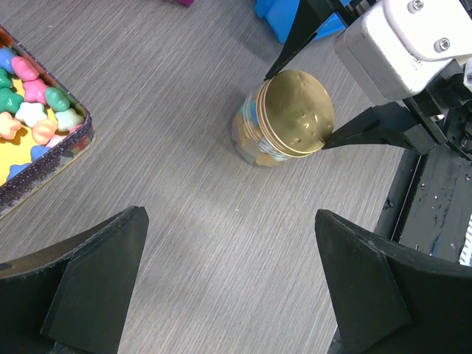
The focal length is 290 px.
### How far is the gold lid located at x=297, y=107 beyond where the jaws currently end, along the gripper axis?
0.141 m

### Test item: indicate whether the gold lid located at x=297, y=107 is located left or right of the gripper.
right

### what is distance of the blue bin located at x=279, y=12 to the camera
0.347 m

